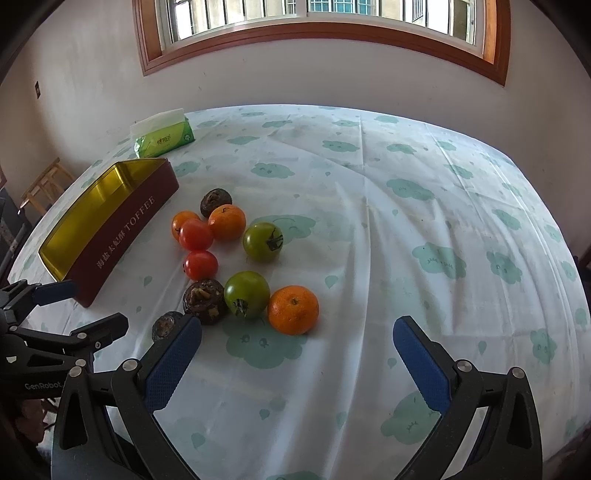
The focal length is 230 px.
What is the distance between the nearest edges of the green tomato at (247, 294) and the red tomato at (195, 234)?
approximately 2.2 in
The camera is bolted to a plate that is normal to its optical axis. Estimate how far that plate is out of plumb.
approximately 49°
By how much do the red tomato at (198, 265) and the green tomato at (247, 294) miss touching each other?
approximately 1.3 in
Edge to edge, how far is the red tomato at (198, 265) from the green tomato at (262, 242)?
approximately 1.1 in
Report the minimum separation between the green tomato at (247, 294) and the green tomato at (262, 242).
approximately 1.2 in
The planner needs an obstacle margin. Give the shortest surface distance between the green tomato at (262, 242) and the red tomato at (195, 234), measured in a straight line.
approximately 1.3 in
